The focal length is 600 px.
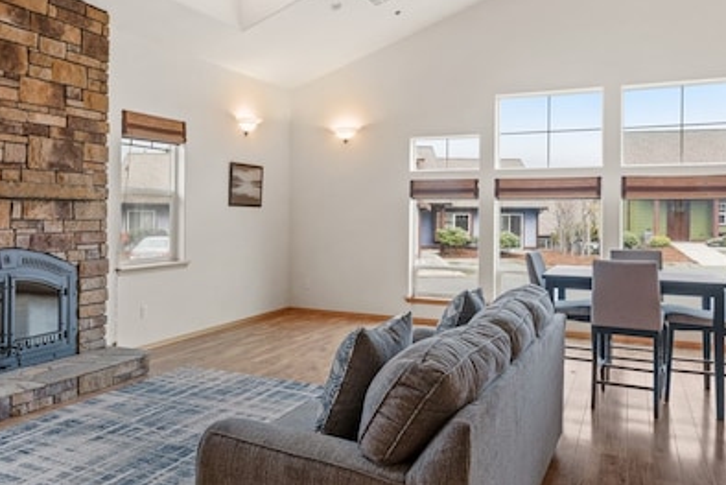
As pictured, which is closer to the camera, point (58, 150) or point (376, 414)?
point (376, 414)

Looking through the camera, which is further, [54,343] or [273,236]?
[273,236]

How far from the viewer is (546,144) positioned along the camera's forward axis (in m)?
6.35

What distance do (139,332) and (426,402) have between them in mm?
4279

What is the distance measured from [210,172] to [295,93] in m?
1.86

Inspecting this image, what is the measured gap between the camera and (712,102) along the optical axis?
5.74 metres

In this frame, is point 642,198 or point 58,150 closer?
point 58,150

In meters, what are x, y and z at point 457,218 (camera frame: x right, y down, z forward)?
(1.08, -0.28, 6.80)

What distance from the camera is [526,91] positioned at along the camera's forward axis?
6.32 m

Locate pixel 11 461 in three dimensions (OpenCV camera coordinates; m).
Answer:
(-1.77, 1.10, 3.05)

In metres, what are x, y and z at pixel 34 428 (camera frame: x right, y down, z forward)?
(-1.90, 1.07, 3.48)

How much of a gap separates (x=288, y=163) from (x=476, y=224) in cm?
247

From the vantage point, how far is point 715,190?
567 cm

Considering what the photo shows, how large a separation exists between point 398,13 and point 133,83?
277 centimetres

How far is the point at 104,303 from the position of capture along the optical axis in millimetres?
4896

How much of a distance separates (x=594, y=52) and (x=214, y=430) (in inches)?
220

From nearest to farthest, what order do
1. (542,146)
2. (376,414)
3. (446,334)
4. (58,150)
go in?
(376,414)
(446,334)
(58,150)
(542,146)

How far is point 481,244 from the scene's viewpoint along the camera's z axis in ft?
21.6

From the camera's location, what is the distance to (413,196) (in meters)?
6.88

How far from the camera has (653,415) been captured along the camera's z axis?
153 inches

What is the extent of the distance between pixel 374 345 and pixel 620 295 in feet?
8.24

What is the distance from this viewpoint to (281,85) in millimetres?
7172

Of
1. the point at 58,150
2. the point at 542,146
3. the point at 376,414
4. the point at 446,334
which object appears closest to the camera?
the point at 376,414
